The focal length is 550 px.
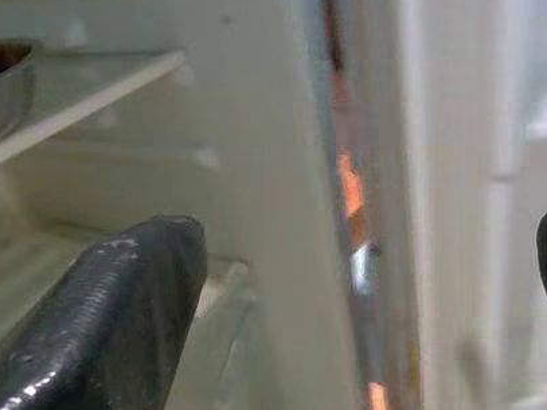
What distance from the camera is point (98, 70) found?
381 mm

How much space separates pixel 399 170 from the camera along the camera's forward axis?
1.106ft

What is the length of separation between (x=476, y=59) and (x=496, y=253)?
0.109 meters

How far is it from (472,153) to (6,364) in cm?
24.0

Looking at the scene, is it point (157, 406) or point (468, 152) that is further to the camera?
point (468, 152)

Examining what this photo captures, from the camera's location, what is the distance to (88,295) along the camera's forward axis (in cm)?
6.8

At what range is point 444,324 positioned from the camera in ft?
1.201

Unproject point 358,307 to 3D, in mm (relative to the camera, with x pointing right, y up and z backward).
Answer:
(69, -83, -439)

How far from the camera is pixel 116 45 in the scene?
1.276 ft

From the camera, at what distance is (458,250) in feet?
1.008

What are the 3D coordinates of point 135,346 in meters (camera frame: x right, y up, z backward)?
(-0.018, -0.018, -0.072)

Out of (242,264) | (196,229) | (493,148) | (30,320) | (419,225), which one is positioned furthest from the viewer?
(242,264)

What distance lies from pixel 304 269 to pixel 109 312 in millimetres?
373

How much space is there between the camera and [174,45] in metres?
0.369

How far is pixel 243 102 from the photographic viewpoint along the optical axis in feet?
1.217

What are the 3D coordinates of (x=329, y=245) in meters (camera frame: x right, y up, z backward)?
(0.043, -0.030, -0.412)

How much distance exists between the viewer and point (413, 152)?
31.3 cm

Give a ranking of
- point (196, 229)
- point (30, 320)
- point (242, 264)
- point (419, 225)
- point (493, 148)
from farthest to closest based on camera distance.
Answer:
point (242, 264) → point (419, 225) → point (493, 148) → point (196, 229) → point (30, 320)

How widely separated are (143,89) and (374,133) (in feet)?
0.563

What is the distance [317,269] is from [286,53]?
174mm

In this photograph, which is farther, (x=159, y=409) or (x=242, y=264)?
(x=242, y=264)

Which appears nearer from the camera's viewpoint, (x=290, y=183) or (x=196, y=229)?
(x=196, y=229)

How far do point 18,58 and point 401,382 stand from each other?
0.377 meters
